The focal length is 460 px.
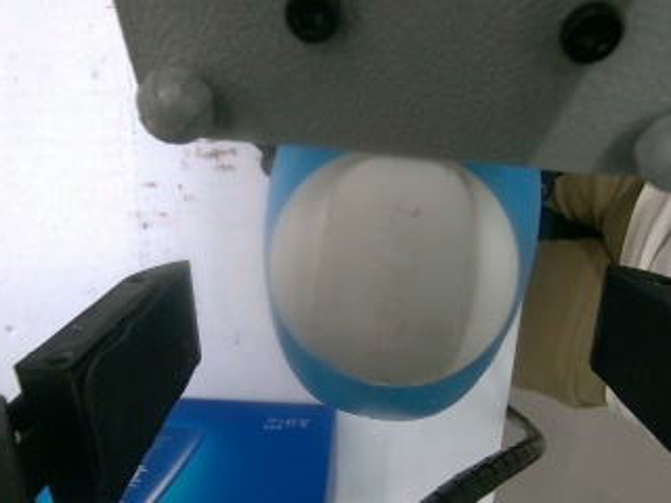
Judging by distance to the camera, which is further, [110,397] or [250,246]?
[250,246]

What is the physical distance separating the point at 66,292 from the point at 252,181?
179 mm

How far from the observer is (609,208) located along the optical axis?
44.5cm

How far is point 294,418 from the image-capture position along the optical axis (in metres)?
0.354

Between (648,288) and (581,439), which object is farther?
(581,439)

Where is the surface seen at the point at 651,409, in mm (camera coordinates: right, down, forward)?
(57, 28, 79)

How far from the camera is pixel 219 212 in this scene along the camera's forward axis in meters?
0.348

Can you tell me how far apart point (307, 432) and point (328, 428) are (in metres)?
0.017

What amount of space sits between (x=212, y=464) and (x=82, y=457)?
0.270 metres

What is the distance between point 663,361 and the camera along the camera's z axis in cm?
7.5

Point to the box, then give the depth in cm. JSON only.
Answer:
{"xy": [240, 449], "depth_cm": 31.8}

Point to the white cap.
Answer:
(391,277)

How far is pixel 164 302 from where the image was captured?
3.31 inches

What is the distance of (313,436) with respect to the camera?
13.02 inches

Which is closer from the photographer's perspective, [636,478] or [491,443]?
[491,443]

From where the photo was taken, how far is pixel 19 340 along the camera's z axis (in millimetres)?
381

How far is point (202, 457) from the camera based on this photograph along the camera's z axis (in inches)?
12.20

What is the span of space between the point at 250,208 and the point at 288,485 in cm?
19.2

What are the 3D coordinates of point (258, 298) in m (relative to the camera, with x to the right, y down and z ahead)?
(-0.060, 0.037, 0.360)
